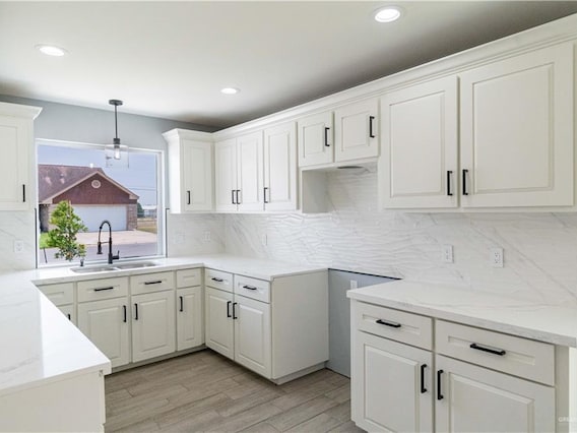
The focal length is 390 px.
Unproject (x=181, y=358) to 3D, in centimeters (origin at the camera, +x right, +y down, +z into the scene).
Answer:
(-105, 138, 378)

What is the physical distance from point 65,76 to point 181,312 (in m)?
2.25

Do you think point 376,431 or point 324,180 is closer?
point 376,431

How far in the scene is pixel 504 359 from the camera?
1.74 meters

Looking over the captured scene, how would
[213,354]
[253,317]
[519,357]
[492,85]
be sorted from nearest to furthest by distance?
[519,357] < [492,85] < [253,317] < [213,354]

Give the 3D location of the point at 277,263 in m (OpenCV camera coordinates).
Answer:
(-0.10, 0.46, 3.77)

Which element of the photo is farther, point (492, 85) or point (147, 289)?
point (147, 289)

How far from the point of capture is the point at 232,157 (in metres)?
4.01

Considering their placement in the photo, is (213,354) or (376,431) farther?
(213,354)

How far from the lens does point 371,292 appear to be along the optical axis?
2379 mm

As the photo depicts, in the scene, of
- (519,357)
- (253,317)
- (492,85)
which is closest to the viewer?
(519,357)

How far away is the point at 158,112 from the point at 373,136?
2488mm

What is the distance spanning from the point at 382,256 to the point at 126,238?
271 cm

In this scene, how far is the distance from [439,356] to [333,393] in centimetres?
128

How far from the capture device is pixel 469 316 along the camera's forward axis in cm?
186

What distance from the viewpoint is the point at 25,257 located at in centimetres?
348

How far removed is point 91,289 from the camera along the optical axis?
3.29m

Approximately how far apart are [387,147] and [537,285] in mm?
1174

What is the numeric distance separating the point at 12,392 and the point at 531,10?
279 cm

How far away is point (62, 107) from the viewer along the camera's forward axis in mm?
3688

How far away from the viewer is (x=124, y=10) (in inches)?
78.4

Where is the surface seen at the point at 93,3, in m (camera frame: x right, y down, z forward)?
(-0.97, -1.06, 1.93)

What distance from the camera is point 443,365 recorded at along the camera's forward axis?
196 cm
